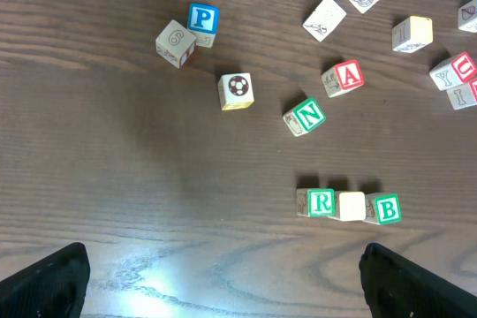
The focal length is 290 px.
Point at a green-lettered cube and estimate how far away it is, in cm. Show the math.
Position in the image: (305, 117)
Endpoints: (289, 128), (320, 107)
Size in pixels = √((320 − 289)² + (128 − 107)²) = 37 px
Actual size ≈ 3.9 cm
Distance from the camera = focal length × actual size / size in pixels = 290 × 3.9 / 37 = 30.6 cm
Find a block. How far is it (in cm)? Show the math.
Position in the image: (203, 13)
Endpoints: (188, 24), (217, 27)
Size in pixels = √((217 − 188)² + (27 − 24)²) = 29 px
Actual size ≈ 3.0 cm
Distance from the camera = focal length × actual size / size in pixels = 290 × 3.0 / 29 = 30.0 cm
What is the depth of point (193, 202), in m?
0.309
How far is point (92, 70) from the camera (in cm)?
30.1
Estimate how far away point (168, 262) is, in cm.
30.1
